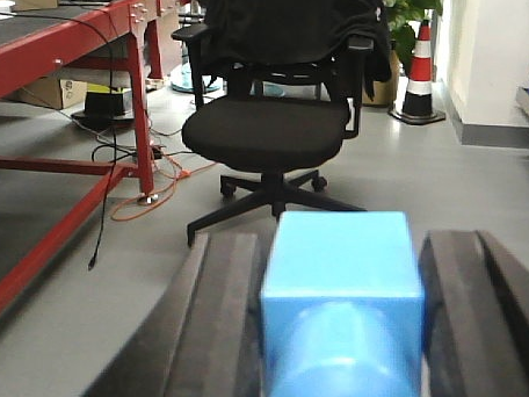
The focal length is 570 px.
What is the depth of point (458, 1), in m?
2.899
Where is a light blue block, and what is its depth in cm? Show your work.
Location: (342, 265)
Opposite edges: (261, 313), (424, 313)
Apparent size = 424 - 261 = 163 px
Actual size: about 2.6 cm
Depth = focal length * actual size / apparent size = 570 * 2.6 / 163 = 9.1 cm
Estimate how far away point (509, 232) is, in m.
2.035
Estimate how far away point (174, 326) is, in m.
0.083
